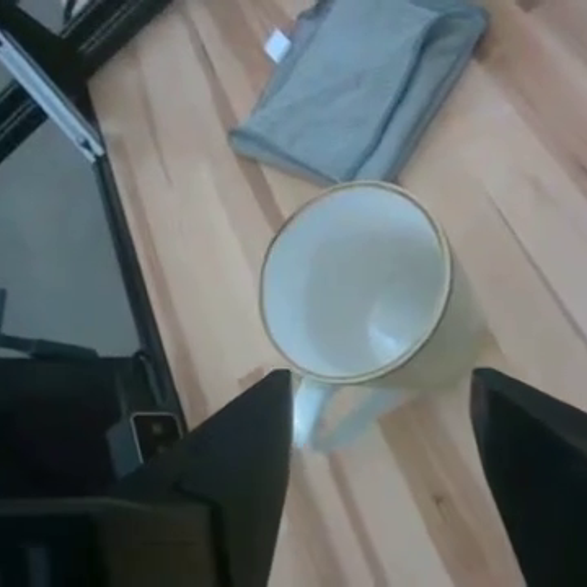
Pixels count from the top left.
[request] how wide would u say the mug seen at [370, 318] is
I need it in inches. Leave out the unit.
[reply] 3.6
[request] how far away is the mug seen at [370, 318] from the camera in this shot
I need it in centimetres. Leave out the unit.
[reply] 34.9
